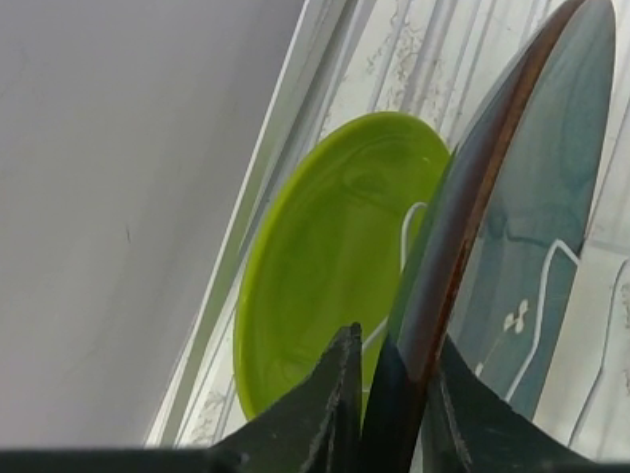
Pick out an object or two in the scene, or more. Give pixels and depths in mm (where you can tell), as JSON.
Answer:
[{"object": "dark teal-blue plate", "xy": [528, 212]}, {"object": "smaller lime-green plate", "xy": [321, 252], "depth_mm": 243}]

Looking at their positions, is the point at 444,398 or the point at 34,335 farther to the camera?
the point at 34,335

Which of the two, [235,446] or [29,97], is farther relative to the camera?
[29,97]

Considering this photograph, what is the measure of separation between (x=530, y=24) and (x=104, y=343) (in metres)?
0.295

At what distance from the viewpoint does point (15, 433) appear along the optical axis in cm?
33.3

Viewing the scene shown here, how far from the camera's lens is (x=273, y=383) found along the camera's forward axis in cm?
23.2

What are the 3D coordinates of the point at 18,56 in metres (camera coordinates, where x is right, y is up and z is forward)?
(-0.115, 0.070, 0.265)

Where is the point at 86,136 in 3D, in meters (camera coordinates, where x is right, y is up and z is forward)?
(-0.103, 0.046, 0.305)

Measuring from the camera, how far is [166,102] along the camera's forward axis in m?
0.339

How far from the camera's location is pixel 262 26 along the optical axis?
0.382m

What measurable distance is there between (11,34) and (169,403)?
25.3 centimetres

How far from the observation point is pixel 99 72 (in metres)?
0.298

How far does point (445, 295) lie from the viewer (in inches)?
4.46

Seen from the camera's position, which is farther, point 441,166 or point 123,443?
point 123,443

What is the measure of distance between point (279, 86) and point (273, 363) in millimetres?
226

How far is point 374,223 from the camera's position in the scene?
0.264 metres

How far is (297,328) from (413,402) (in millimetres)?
132

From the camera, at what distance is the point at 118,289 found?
1.181 ft
